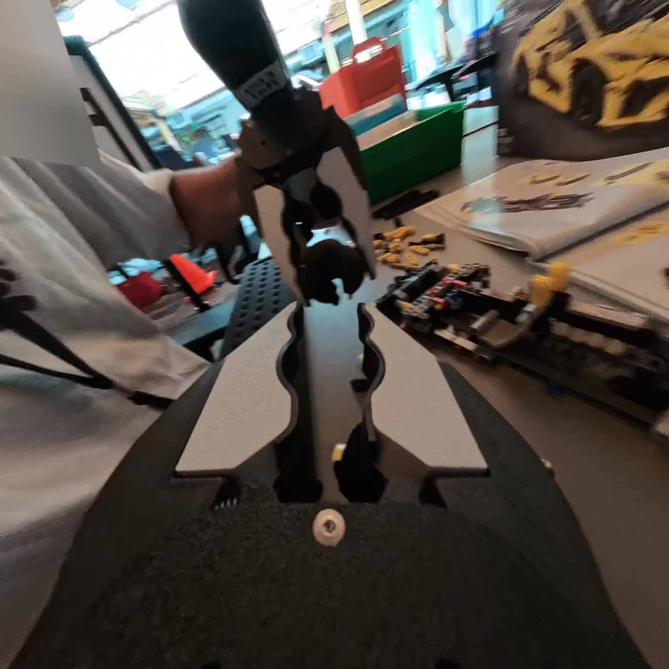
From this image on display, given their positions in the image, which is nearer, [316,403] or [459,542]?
[459,542]

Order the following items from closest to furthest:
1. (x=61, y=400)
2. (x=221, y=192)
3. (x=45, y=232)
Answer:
(x=61, y=400) < (x=45, y=232) < (x=221, y=192)

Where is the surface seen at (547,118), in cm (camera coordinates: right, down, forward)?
(31.8, -32.2, 41.8)

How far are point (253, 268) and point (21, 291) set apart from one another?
0.302 m

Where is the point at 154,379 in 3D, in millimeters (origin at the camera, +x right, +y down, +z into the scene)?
(-182, 45, 283)

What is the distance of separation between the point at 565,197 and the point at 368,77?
1.252 metres

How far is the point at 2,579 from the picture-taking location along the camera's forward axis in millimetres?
135

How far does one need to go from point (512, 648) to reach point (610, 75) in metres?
0.546

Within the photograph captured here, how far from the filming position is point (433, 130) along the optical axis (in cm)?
51.9

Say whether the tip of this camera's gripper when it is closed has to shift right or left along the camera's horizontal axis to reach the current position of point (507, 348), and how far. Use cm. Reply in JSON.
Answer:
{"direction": "right", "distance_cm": 12.6}

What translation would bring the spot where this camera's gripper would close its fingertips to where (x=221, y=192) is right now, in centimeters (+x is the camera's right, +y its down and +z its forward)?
(-14.6, -16.9, 21.3)

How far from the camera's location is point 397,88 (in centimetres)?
123.2

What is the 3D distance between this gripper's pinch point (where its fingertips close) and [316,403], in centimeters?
11.5

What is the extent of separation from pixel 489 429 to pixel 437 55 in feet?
17.677

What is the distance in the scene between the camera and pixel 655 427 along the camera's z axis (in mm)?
136

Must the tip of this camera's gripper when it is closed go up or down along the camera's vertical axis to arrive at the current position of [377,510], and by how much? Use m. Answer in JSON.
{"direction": "down", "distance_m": 0.048}

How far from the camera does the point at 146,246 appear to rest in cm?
38.1

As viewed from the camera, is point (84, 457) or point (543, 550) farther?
point (84, 457)

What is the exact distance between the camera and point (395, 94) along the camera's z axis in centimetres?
112.3

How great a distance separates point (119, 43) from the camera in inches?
156.37

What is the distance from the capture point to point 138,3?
11.256 ft

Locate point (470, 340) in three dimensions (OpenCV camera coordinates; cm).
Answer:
(10.9, 0.5, 22.4)

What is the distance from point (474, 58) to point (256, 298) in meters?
3.154

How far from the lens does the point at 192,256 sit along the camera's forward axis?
348.3 centimetres

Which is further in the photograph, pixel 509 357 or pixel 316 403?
pixel 316 403

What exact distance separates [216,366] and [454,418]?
7.4cm

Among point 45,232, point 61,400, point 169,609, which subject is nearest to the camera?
point 169,609
